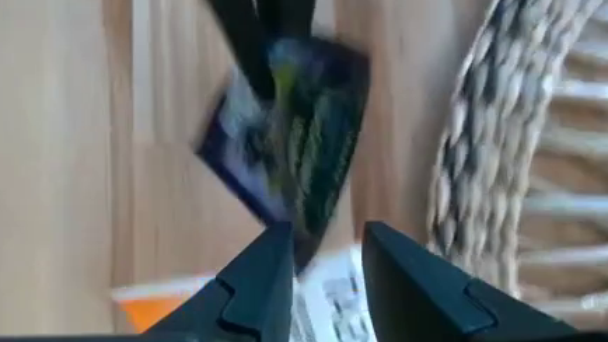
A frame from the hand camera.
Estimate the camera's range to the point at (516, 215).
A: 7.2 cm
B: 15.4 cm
B
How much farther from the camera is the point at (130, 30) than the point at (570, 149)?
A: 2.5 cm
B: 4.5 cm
B
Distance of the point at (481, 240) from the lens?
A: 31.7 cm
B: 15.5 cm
B
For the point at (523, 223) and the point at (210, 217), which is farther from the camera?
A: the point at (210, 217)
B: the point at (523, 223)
A
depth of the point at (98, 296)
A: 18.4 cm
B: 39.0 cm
A
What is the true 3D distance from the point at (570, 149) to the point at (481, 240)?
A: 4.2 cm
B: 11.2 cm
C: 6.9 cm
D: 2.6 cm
A
